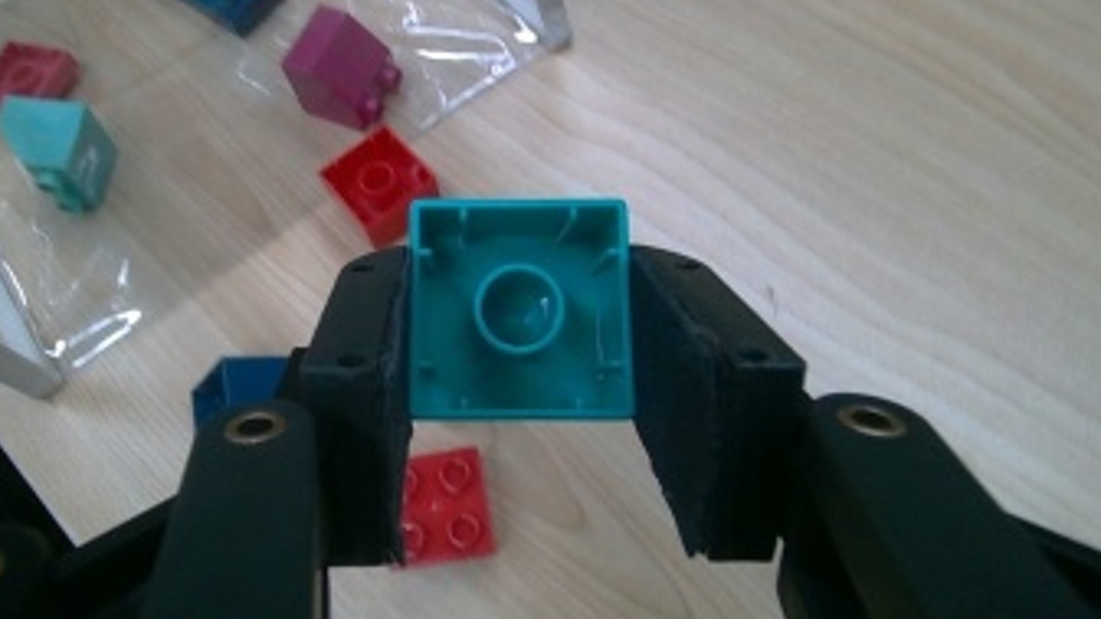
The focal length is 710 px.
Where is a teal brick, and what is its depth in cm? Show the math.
Position in the image: (519, 309)
Edges: (519, 201), (519, 417)
Size in pixels = 417 − 201 = 216 px
Real size ≈ 3.2 cm
Distance = focal length × real size ÷ size in pixels = 710 × 3.2 ÷ 216 = 10.5 cm
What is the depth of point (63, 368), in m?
0.262
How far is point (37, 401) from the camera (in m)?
0.258
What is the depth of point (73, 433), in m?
0.251
